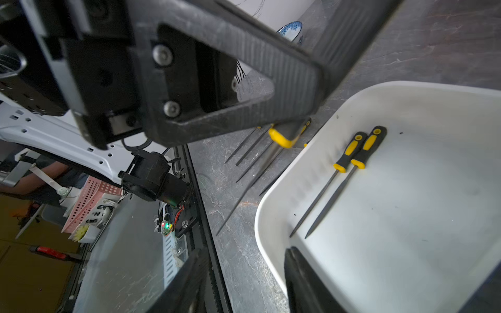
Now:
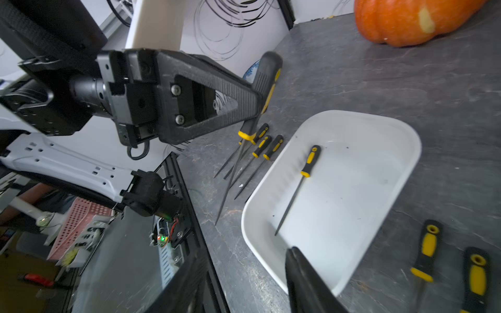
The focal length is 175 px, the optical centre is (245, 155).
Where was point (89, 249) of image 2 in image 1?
[99, 226]
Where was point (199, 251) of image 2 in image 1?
on the gripper
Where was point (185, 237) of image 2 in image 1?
[190, 227]
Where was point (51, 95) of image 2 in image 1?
moved
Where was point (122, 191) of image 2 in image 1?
[121, 172]
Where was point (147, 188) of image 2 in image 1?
[149, 171]
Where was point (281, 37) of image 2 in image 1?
[311, 2]
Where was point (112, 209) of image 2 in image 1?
[121, 188]
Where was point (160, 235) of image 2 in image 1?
[164, 222]
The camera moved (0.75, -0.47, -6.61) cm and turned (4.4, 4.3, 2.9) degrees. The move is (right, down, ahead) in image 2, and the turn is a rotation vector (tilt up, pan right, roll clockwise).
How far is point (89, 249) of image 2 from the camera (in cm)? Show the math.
Match in image 1: (99, 226)
Lens distortion: small, but non-square pixels can throw off triangulation
Depth ≈ 67.4 cm
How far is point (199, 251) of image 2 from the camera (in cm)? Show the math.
Match in image 1: it moves with the camera, so can't triangulate
Depth ≈ 8.7 cm
